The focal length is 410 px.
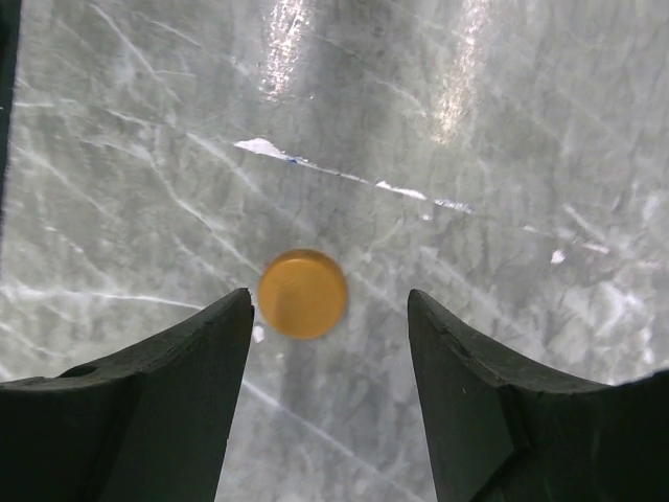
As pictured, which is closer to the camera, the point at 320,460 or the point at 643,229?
the point at 643,229

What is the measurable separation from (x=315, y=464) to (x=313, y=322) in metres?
0.082

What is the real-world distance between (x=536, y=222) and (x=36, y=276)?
23.9 centimetres

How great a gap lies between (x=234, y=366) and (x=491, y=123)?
13.9cm

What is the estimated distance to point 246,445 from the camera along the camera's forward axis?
8.40 inches

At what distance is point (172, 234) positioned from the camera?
192mm

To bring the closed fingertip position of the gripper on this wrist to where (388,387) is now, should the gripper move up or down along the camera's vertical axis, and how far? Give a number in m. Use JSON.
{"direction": "down", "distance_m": 0.049}

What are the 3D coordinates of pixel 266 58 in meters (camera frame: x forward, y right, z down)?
(0.173, -0.032, -0.080)

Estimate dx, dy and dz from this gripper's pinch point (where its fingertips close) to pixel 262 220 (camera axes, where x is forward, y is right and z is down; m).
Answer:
(0.038, -0.031, -0.031)

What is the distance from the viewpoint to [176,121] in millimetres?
181

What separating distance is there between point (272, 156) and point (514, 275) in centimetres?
12.1

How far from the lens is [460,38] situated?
16.6 centimetres

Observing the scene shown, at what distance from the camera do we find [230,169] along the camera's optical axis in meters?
0.184

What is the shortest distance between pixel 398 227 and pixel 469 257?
0.114 feet

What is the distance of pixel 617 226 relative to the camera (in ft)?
0.583

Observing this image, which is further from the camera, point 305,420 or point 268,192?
point 305,420

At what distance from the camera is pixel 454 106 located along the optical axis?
172 millimetres

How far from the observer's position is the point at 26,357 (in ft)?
0.693

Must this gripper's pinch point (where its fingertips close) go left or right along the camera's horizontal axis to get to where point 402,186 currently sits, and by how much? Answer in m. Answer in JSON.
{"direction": "right", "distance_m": 0.032}

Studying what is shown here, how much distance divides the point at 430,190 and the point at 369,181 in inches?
1.05

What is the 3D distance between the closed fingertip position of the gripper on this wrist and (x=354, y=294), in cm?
4.4

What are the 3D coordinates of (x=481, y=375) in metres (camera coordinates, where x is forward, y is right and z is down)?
(0.072, 0.025, 0.023)

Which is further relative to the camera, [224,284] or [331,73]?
[224,284]

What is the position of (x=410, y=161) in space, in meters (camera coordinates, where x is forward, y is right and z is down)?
(0.178, 0.029, -0.038)

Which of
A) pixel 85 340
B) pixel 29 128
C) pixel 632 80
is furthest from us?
pixel 85 340

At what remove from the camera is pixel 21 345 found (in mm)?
210

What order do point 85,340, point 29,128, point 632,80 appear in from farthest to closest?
point 85,340 > point 29,128 > point 632,80
